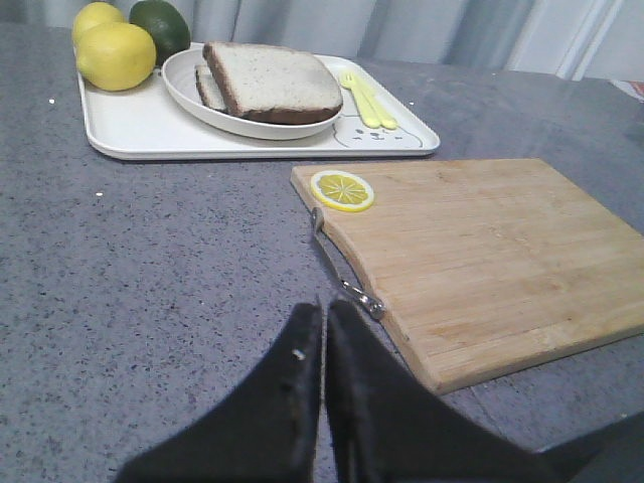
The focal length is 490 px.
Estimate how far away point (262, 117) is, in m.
0.478
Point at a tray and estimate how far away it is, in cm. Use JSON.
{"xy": [135, 125], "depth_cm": 46.6}
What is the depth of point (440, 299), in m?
0.347
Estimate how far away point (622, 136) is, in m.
0.792
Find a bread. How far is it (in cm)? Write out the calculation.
Location: (274, 85)
Opposite edges: (215, 80), (339, 89)
Apparent size = sqrt((339 - 215)**2 + (89 - 80)**2) = 124 px
Physical size ~ 13.6 cm
Distance from the camera = focal length * physical size / apparent size = 490 * 13.6 / 124 = 53.7 cm
